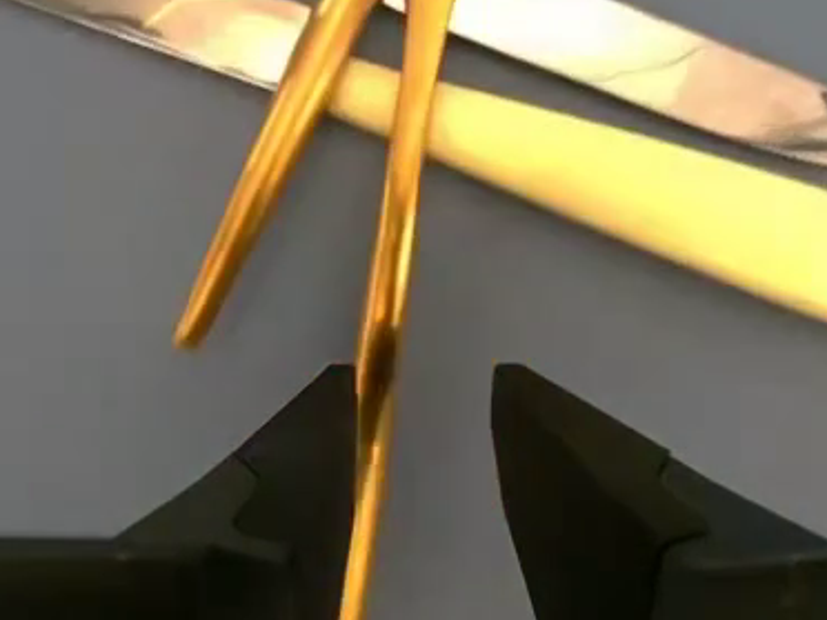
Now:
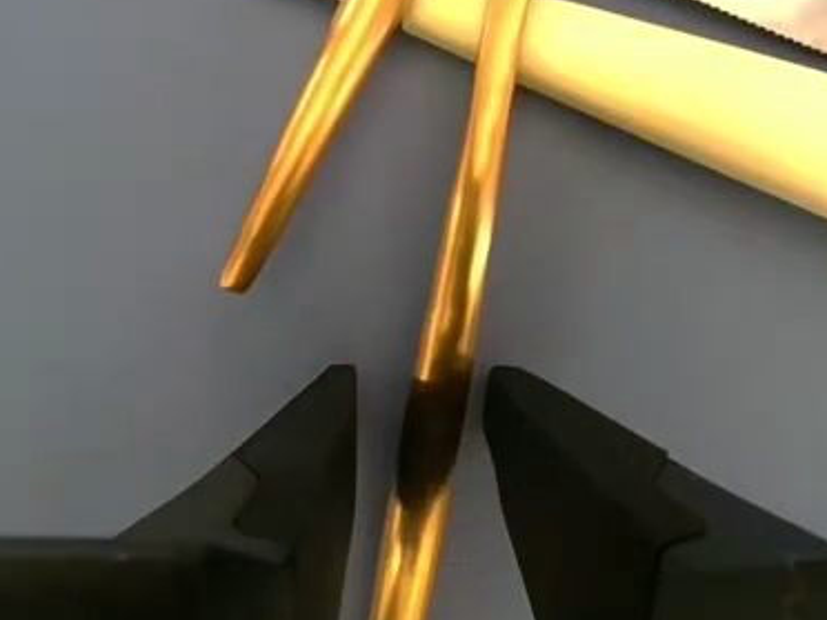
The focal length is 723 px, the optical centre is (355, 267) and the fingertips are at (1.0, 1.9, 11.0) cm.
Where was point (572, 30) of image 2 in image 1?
[475, 115]
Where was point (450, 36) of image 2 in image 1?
[368, 118]
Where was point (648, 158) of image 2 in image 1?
[544, 225]
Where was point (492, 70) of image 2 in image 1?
[405, 137]
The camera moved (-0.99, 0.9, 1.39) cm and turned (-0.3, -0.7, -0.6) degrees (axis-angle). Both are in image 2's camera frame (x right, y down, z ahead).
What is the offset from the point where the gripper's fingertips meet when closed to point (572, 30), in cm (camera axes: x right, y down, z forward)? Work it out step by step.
Match in image 1: (475, 115)
Lens distortion: small
Corrected for the turn = (475, 115) rotated by (0.3, 0.7, 0.6) degrees = (486, 112)
Shift in x = 486 - 572 = -86 px
Pixels from centre = 486 - 355 = 131 px
Depth = (focal length · move right - pixels from centre · move ahead) / shift = (723 · (-0.99) - 131 · 1.39) / (-86) = (-715.77 - 182.09) / (-86) = -897.86 / (-86) = 10.4 cm
Right of the camera = (x - centre x) · depth / focal length = (572 - 355) · 10.4 / 723 = 3.1 cm
Down from the camera = (y - centre y) · depth / focal length = (30 - 267) · 10.4 / 723 = -3.4 cm
Offset = (right, down, depth) - fingertips = (3.1, -3.4, 10.4) - (1.0, 1.9, 11.0) = (2.1, -5.3, -0.6) cm
Between the fingers? no
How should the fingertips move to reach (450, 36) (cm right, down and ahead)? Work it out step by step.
Match in image 1: (368, 118)
Lens distortion: small
Corrected for the turn = (368, 118) rotated by (0.3, 0.7, 0.6) degrees = (378, 114)
Shift in y = 114 - 36 = 78 px
Pixels from centre = 114 - 267 = -153 px
Depth = (focal length · move down - pixels from centre · move ahead) / shift = (723 · 0.9 - (-153) · 1.39) / 78 = (650.7 - (-212.67)) / 78 = 863.37 / 78 = 11.1 cm
Right of the camera = (x - centre x) · depth / focal length = (450 - 355) · 11.1 / 723 = 1.5 cm
Down from the camera = (y - centre y) · depth / focal length = (36 - 267) · 11.1 / 723 = -3.5 cm
Offset = (right, down, depth) - fingertips = (1.5, -3.5, 11.1) - (1.0, 1.9, 11.0) = (0.5, -5.4, 0.1) cm
Between the fingers? no
